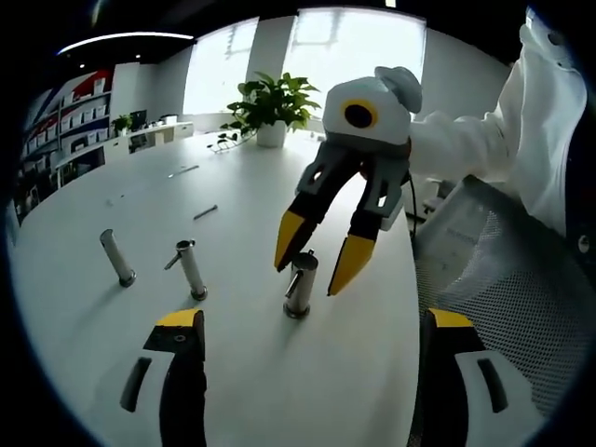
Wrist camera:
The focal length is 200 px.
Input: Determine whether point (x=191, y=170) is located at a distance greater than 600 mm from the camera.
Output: no
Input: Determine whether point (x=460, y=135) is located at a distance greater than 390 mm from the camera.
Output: no
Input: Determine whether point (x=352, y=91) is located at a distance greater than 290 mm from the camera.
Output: no
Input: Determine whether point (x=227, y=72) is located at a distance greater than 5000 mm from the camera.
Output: no
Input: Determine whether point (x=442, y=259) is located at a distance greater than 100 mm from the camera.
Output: yes
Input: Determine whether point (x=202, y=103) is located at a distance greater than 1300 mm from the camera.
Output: yes
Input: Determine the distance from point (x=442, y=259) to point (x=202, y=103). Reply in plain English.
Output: Point (x=442, y=259) and point (x=202, y=103) sit about 4129 mm from each other.
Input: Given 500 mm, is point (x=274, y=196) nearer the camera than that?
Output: yes
